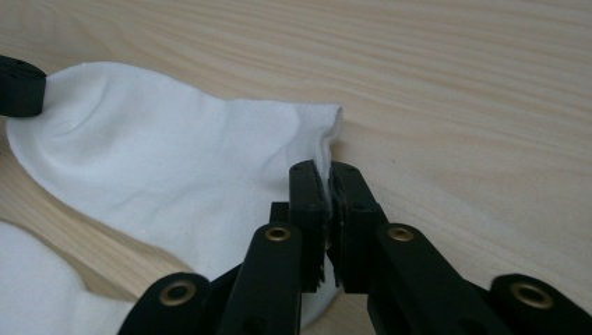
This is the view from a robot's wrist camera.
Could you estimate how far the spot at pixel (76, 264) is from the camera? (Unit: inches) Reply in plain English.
Maybe 5.1 in.

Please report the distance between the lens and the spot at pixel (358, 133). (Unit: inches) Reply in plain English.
It's roughly 5.6 in from the lens.

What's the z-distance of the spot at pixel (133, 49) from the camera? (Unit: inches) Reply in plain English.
The camera is 7.7 in from the spot at pixel (133, 49).

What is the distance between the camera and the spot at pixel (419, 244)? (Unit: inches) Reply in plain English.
I'd say 2.6 in.

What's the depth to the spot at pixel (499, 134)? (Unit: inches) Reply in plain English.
About 5.2 in.

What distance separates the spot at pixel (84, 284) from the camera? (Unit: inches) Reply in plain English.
Maybe 4.9 in.

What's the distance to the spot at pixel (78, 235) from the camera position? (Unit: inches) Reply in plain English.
Estimated at 5.4 in.

